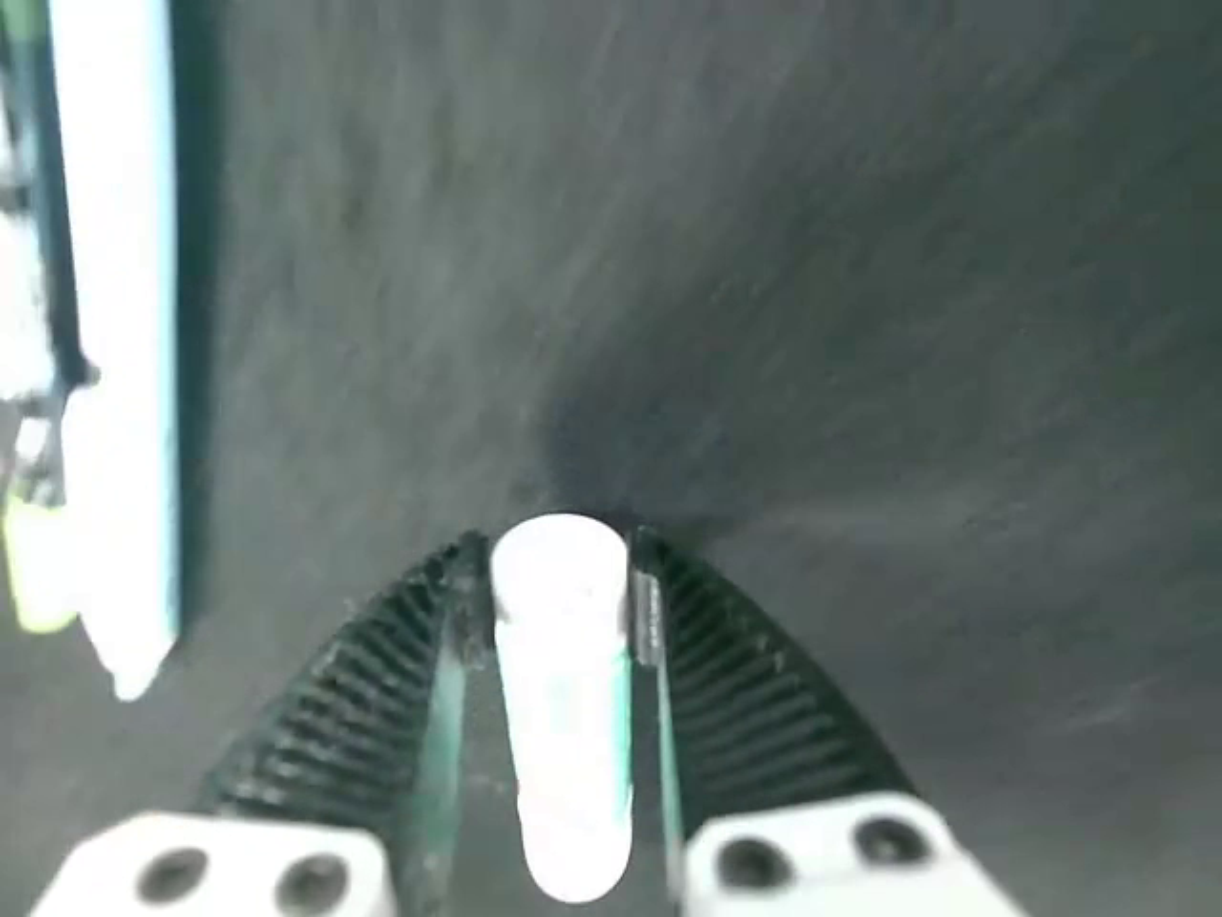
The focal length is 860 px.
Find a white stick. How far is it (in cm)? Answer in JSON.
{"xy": [566, 726], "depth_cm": 12.8}
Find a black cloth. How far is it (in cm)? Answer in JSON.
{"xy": [860, 287], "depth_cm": 10.6}
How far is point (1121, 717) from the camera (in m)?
0.146
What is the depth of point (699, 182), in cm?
10.1
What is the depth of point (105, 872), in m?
0.071
